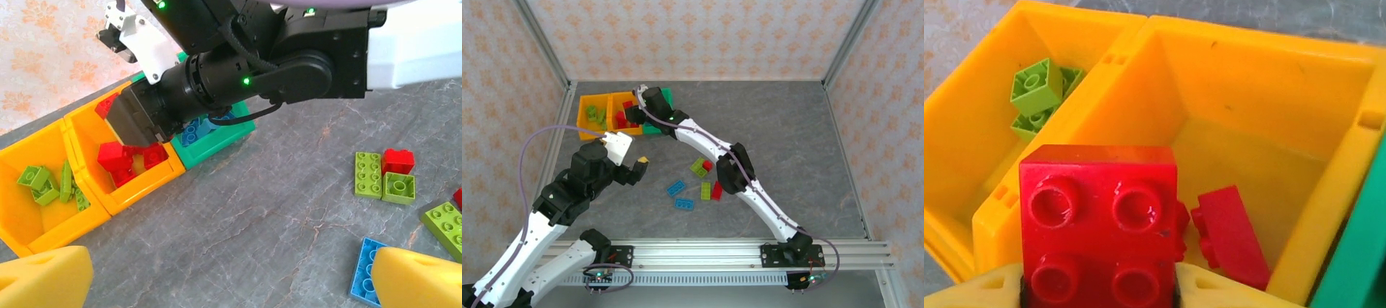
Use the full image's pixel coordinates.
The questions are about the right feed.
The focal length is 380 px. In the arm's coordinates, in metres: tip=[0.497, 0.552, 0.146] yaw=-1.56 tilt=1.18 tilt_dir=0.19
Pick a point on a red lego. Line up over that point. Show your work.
Red lego: at (1099, 232)
Spot straight below the gripper: (1104, 283)
Offset right in the image ≈ 0.010 m
Offset up in the image ≈ 0.001 m
Image right, in the arm's axes = (cos(yaw), sin(yaw)) = (cos(-1.56), sin(-1.56)) = (0.011, -1.000)
Image up, in the arm's axes = (-sin(yaw), cos(yaw)) = (1.000, 0.011)
Move = offset right × image right + offset up × image up = 0.010 × (0.011, -1.000) + 0.001 × (1.000, 0.011) = (0.001, -0.010) m
Goal = tip + move = (0.497, 0.552) + (0.001, -0.010) = (0.498, 0.542) m
Length of the move = √(0.001² + (-0.010)²) = 0.010 m
Lined up already (within 0.02 m)? 0.010 < 0.02, so yes
